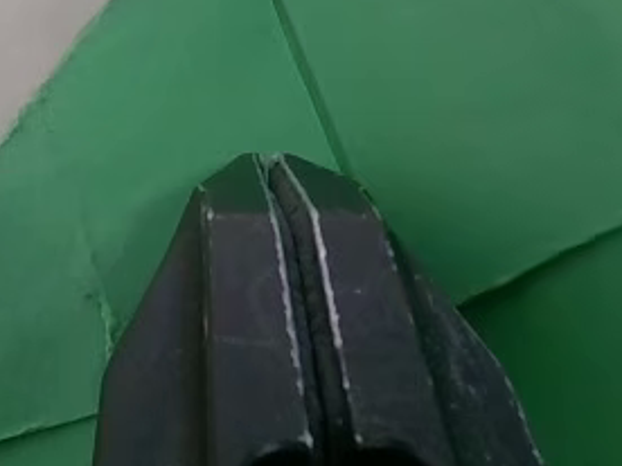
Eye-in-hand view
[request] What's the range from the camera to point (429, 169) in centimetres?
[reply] 10.0 cm
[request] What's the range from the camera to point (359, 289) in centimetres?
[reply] 7.0 cm
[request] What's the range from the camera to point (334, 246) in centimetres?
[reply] 7.3 cm
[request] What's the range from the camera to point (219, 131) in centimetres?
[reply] 10.4 cm
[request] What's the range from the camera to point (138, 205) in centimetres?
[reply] 9.9 cm
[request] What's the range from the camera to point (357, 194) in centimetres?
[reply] 8.2 cm
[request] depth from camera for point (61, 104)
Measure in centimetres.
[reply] 10.7 cm
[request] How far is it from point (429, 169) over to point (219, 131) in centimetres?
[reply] 2.5 cm
